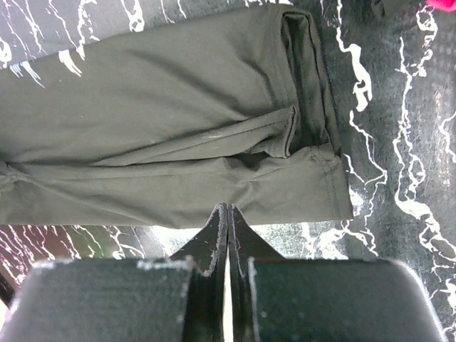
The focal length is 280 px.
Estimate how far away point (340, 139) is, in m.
0.25
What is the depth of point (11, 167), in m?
0.40
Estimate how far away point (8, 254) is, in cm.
53.1
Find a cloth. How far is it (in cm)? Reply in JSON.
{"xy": [182, 117], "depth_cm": 28.7}
